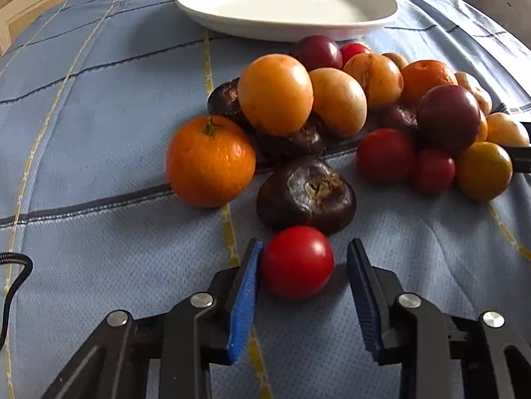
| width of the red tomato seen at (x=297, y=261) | 3 cm |
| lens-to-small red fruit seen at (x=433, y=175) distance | 15 cm |
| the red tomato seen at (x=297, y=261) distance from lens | 10 cm |
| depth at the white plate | 30 cm |
